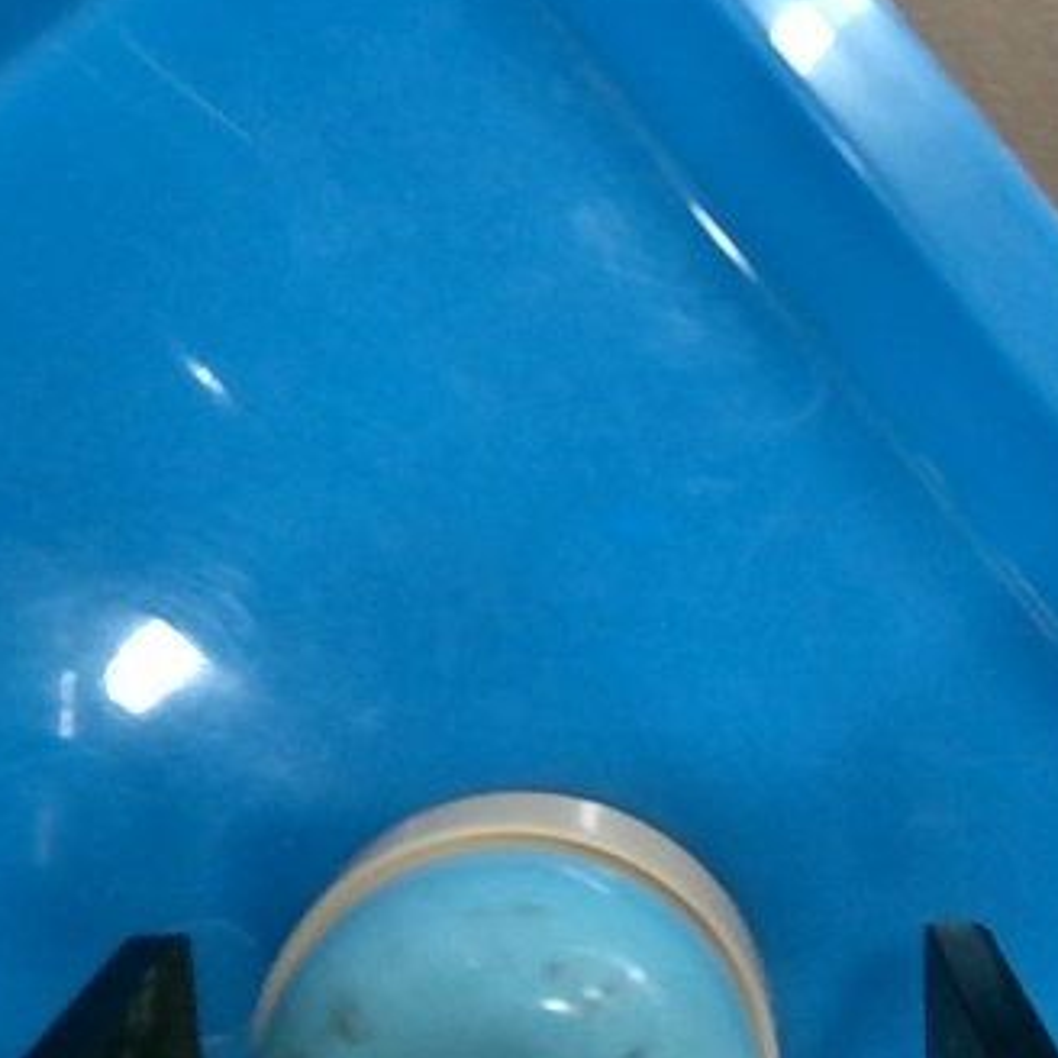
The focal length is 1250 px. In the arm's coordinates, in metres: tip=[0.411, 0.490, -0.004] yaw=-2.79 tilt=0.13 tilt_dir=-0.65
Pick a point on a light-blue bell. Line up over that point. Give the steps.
Light-blue bell: pixel (524, 1043)
Spot straight below the gripper: (560, 952)
Gap right in the picture ≈ 0.001 m
Gap up in the picture ≈ 0.005 m (as if seen from straight overhead; perspective puts the point's pixel below the landing spot)
Picture right, in the arm's axes = (cos(yaw), sin(yaw)) = (cos(-2.79), sin(-2.79)) = (-0.939, -0.344)
Picture up, in the arm's axes = (-sin(yaw), cos(yaw)) = (0.344, -0.939)
Move = gap right * picture right + gap up * picture up = 0.001 * (-0.939, -0.344) + 0.005 * (0.344, -0.939) = (0.001, -0.005) m
Goal = tip + move = (0.411, 0.490) + (0.001, -0.005) = (0.412, 0.485) m
Length of the move = sqrt(0.001^2 + (-0.005)^2) = 0.005 m
Lined up before the move (within 0.02 m)? 0.005 < 0.02, so yes
